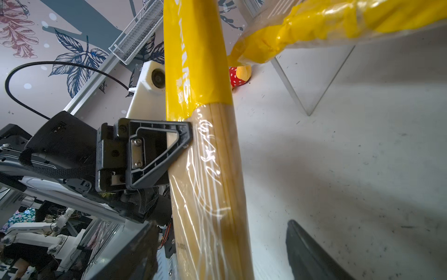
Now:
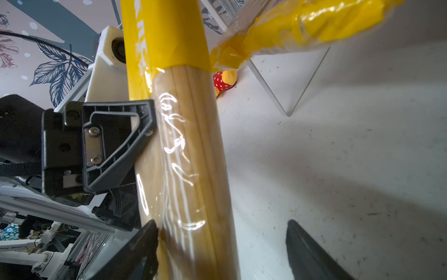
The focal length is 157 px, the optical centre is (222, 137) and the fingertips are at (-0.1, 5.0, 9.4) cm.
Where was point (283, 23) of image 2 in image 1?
[332, 11]
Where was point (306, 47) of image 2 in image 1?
[356, 39]
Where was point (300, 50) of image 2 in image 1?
[347, 43]
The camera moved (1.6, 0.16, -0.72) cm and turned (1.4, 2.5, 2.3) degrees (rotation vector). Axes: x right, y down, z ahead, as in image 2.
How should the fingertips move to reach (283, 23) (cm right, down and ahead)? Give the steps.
In image 1: (332, 11)
Lens distortion: small
Without the rotation = (332, 11) rotated by (-1.4, -2.5, -2.3) degrees = (315, 17)
Shift in x = 315 - 283 = 32 px
Pixels from centre = 315 - 222 = 93 px
Depth = (focal length * move right - pixels from centre * move ahead) / shift = (157 * 1.6 - 93 * (-0.72)) / 32 = (251.2 - (-66.96)) / 32 = 318.16 / 32 = 9.9 cm
Right of the camera ≈ 3.9 cm
Down from the camera ≈ -6.8 cm
From the fingertips = (right, down, depth) - fingertips = (3.9, -6.8, 9.9) - (-0.1, 5.0, 9.4) = (4.0, -11.8, 0.5) cm
Is that point where the fingertips would close? no
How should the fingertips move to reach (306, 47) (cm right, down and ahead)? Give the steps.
In image 1: (356, 39)
Lens distortion: small
Without the rotation = (356, 39) rotated by (-1.4, -2.5, -2.3) degrees = (339, 43)
Shift in x = 339 - 306 = 33 px
Pixels from centre = 339 - 222 = 117 px
Depth = (focal length * move right - pixels from centre * move ahead) / shift = (157 * 1.6 - 117 * (-0.72)) / 33 = (251.2 - (-84.24)) / 33 = 335.44 / 33 = 10.2 cm
Right of the camera ≈ 5.4 cm
Down from the camera ≈ -5.4 cm
From the fingertips = (right, down, depth) - fingertips = (5.4, -5.4, 10.2) - (-0.1, 5.0, 9.4) = (5.5, -10.4, 0.8) cm
Is that point where the fingertips would close? no
